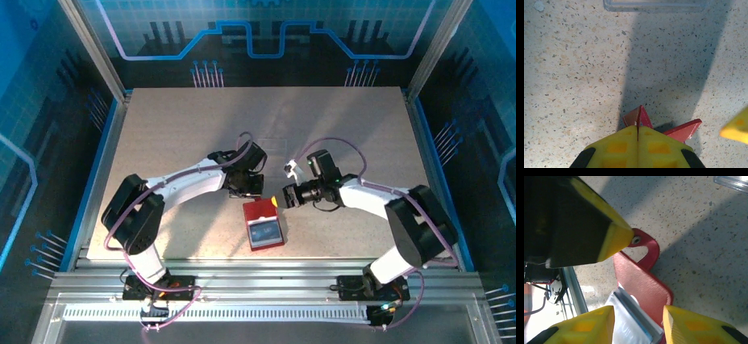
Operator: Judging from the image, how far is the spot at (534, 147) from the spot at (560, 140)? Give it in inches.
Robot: 0.9 inches
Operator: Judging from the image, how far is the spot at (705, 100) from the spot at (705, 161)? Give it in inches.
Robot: 4.0 inches
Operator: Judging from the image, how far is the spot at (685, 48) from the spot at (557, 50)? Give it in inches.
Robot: 5.2 inches
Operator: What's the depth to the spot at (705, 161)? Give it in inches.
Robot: 8.0 inches
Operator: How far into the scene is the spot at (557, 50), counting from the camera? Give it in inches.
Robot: 4.8 inches
